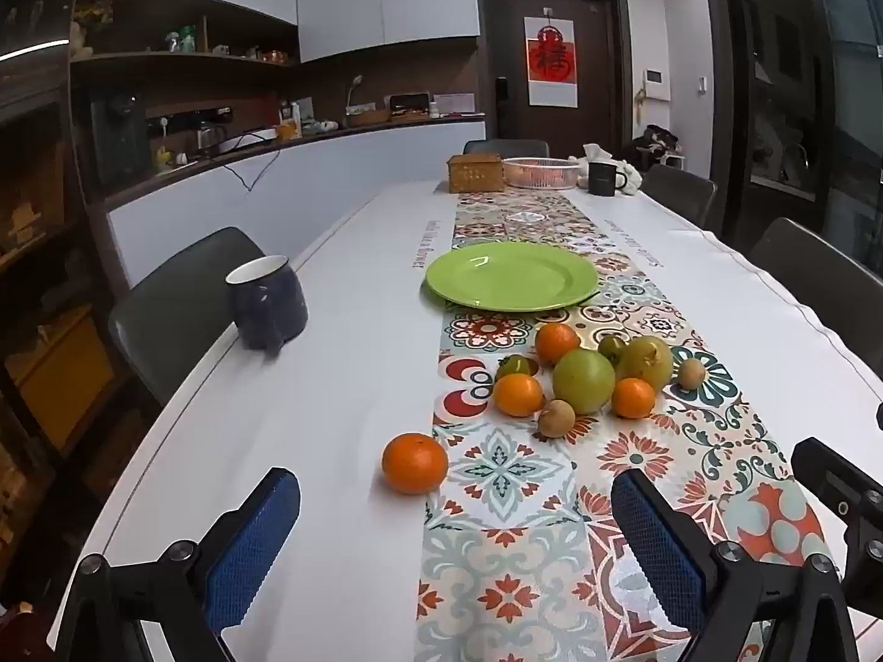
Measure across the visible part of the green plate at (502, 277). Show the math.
Real size ≈ 21.6 cm
Edges: (426, 277), (597, 277)
Size in the image = 597 - 426 = 171 px
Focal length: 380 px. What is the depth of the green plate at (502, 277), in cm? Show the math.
Depth = focal length × real size / size in the image = 380 × 21.6 / 171 = 48.0 cm
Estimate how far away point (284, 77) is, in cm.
169.7
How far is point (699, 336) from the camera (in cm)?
36.1
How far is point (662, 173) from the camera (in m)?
0.93
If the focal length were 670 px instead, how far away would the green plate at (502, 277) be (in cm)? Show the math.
Depth = focal length × real size / size in the image = 670 × 21.6 / 171 = 84.6 cm
